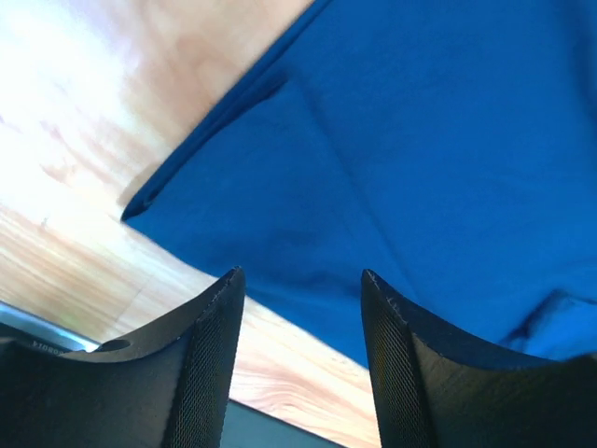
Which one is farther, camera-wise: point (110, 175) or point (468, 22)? Point (468, 22)
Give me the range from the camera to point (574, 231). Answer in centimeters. ~35.1 cm
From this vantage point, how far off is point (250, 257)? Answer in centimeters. ~23.5 cm
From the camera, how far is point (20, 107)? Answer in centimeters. ~15.8 cm
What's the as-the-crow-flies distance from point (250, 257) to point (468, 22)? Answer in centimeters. ~19.3 cm
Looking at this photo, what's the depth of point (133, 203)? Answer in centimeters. ~19.3 cm
